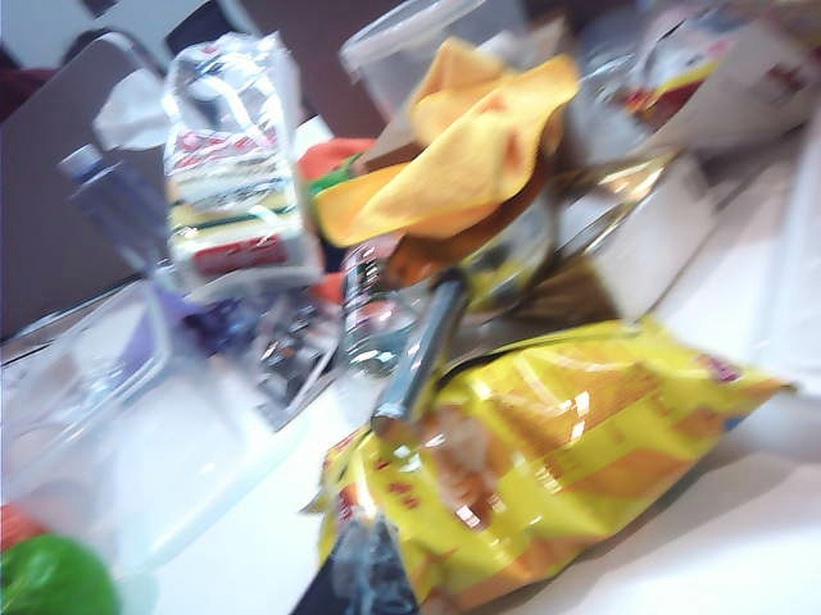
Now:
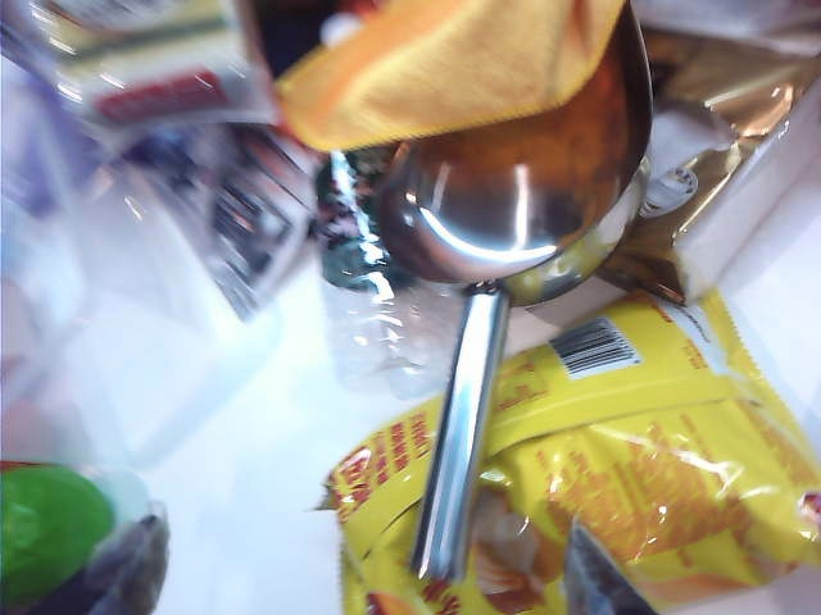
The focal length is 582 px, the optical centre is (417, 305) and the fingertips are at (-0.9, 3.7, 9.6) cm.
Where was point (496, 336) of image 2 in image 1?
[454, 306]
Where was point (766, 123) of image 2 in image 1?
[646, 183]
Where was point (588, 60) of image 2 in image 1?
[521, 175]
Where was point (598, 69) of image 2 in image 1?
[530, 182]
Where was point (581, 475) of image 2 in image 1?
[520, 382]
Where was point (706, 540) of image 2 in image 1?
[628, 408]
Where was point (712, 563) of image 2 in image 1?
[641, 434]
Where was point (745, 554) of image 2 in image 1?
[669, 420]
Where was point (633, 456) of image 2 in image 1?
[558, 362]
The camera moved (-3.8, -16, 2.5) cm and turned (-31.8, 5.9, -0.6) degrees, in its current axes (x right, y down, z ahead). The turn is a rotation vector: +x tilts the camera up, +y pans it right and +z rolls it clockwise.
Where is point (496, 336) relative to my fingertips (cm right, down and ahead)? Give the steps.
In image 1: (454, 306)
Lens distortion: small
Corrected for the turn = (454, 306) rotated by (31.8, -5.9, 0.6) degrees = (395, -54)
Disparity in y = -54 - 336 = -390 px
Pixels from centre = -54 - 305 = -359 px
Depth = (focal length × move down - pixels from centre × move ahead) / disparity = (582 × (-16) - (-359) × 2.5) / (-390) = (-9312 - (-897.5)) / (-390) = -8414.5 / (-390) = 21.6 cm
Right of the camera = (x - centre x) × depth / focal length = (496 - 417) × 21.6 / 582 = 2.9 cm
Down from the camera = (y - centre y) × depth / focal length = (336 - 305) × 21.6 / 582 = 1.2 cm
From the fingertips = (right, down, depth) - fingertips = (2.9, 1.2, 21.6) - (-0.9, 3.7, 9.6) = (3.8, -2.5, 12.0) cm
Between the fingers? no
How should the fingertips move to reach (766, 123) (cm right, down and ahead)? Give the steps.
In image 1: (646, 183)
Lens distortion: small
Corrected for the turn = (646, 183) rotated by (31.8, -5.9, 0.6) degrees = (646, -230)
Disparity in y = -230 - 123 = -353 px
Pixels from centre = -230 - 305 = -535 px
Depth = (focal length × move down - pixels from centre × move ahead) / disparity = (582 × (-16) - (-535) × 2.5) / (-353) = (-9312 - (-1337.5)) / (-353) = -7974.5 / (-353) = 22.6 cm
Right of the camera ≈ 13.4 cm
Down from the camera ≈ -7.0 cm
From the fingertips = (right, down, depth) - fingertips = (13.4, -7.0, 22.6) - (-0.9, 3.7, 9.6) = (14.3, -10.7, 13.0) cm
Between the fingers? no
